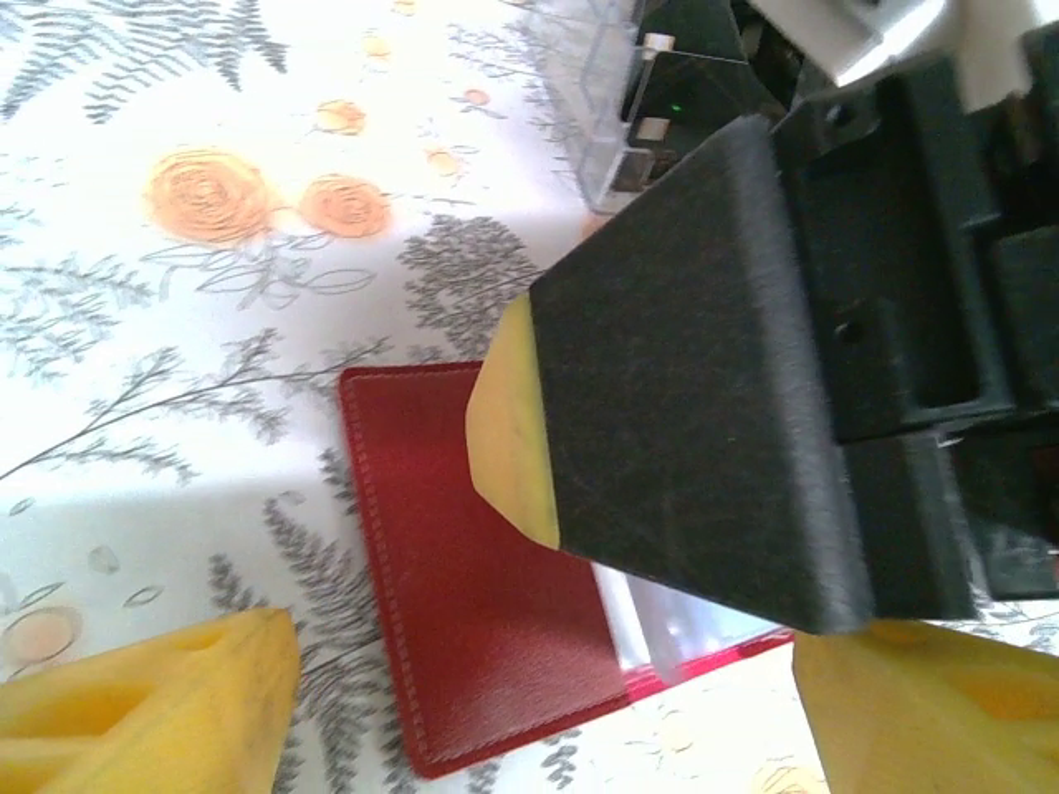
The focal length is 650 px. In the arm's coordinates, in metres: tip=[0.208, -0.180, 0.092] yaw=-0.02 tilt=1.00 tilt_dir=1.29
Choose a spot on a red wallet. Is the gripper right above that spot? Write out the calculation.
Red wallet: pixel (502, 654)
Where the gripper would land: (429, 681)
Gap right in the picture ≈ 0.019 m
Gap up in the picture ≈ 0.007 m
Picture right, in the arm's axes = (cos(yaw), sin(yaw)) = (cos(-0.02), sin(-0.02)) = (1.000, -0.020)
Picture up, in the arm's axes = (-sin(yaw), cos(yaw)) = (0.020, 1.000)
Move = gap right * picture right + gap up * picture up = 0.019 * (1.000, -0.020) + 0.007 * (0.020, 1.000) = (0.019, 0.007) m
Target = tip + move = (0.208, -0.180) + (0.019, 0.007) = (0.227, -0.173) m
Distance to move = sqrt(0.019^2 + 0.007^2) = 0.02025 m
Lined up (within 0.02 m)? 0.02025 >= 0.02, so no
